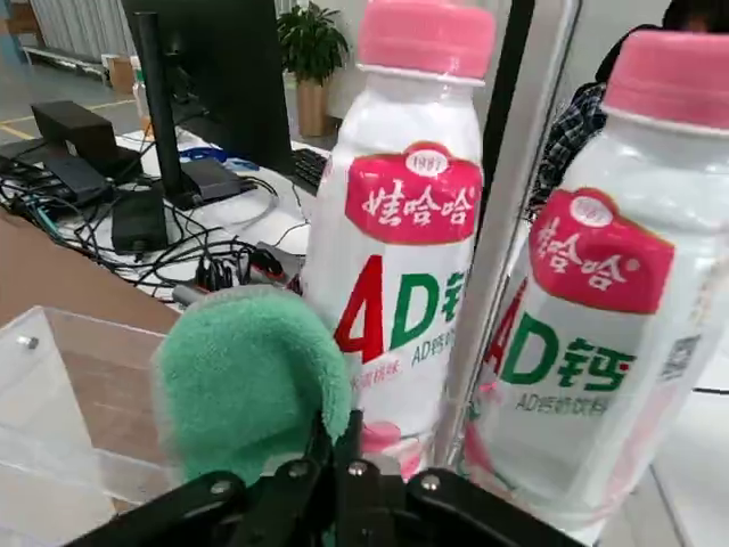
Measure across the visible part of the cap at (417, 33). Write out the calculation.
Real size: about 3.8 cm
Endpoints: (361, 26), (493, 44)
Size in the image = sqrt((493 - 361)^2 + (44 - 26)^2) = 133 px
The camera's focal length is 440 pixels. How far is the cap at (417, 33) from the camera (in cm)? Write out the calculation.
Distance from the camera = focal length * real size / size in the image = 440 * 3.8 / 133 = 12.6 cm
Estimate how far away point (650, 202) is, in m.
0.096
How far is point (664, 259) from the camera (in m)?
0.095
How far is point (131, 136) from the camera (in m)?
1.172
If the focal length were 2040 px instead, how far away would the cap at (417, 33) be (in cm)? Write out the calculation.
Distance from the camera = focal length * real size / size in the image = 2040 * 3.8 / 133 = 58.3 cm
